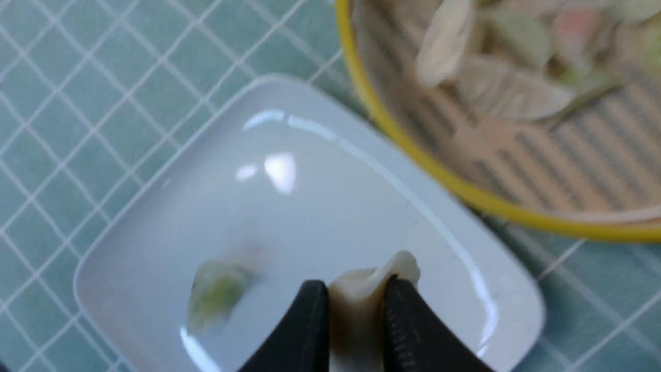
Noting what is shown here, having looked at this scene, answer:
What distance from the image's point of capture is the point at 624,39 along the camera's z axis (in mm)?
237

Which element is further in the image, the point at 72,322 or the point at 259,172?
the point at 72,322

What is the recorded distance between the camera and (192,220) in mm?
319

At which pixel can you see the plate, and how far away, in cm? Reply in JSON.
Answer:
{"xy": [320, 207], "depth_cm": 30.0}

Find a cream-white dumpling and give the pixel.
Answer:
(360, 289)

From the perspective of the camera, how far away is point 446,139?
0.263 metres

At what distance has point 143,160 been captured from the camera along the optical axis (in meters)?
0.334

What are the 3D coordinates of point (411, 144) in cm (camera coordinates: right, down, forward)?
(3.4, -2.4, 22.7)

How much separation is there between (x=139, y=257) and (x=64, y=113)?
12.7 cm

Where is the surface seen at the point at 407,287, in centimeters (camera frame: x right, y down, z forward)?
(1.6, 2.2, 11.0)

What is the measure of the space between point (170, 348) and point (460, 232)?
20.7cm

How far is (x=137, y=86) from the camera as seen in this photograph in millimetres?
339

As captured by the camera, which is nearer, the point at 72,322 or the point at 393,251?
the point at 393,251

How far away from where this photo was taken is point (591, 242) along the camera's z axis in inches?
10.57

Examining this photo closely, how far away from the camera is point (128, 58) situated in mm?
342

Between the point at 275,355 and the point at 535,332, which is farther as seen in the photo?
the point at 535,332

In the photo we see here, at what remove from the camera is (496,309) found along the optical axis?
0.878ft

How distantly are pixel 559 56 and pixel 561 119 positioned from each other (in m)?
0.034

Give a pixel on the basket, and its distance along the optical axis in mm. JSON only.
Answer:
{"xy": [413, 150], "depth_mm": 227}

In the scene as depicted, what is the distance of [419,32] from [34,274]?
1.060 ft
